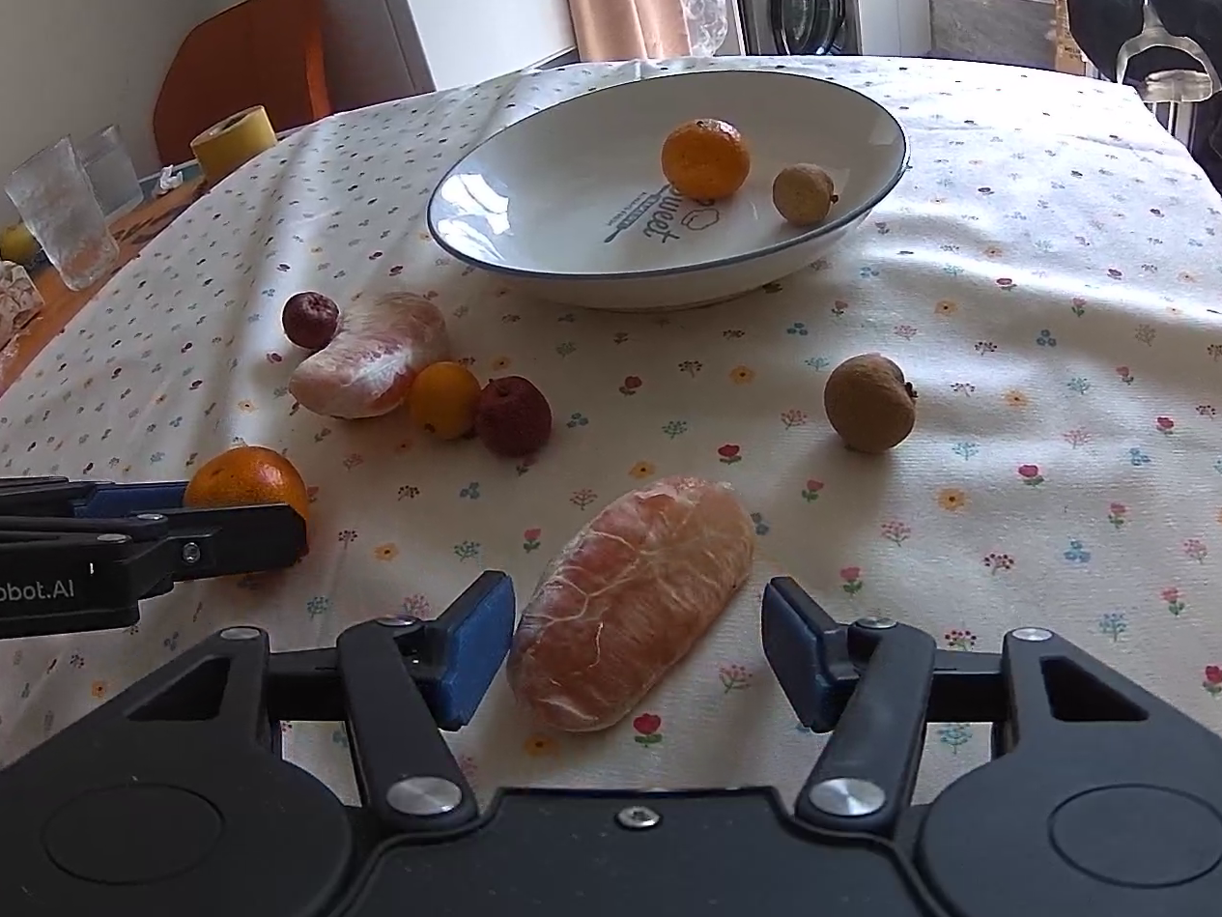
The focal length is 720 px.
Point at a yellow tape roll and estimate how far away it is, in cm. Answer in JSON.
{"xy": [232, 141], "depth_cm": 55.0}
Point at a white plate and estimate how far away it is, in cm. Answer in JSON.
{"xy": [559, 203], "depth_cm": 34.3}
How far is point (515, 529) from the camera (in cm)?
20.9
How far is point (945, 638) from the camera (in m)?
0.16
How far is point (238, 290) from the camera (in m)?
0.37
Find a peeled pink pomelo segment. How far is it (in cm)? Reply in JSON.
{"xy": [662, 560], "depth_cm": 16.5}
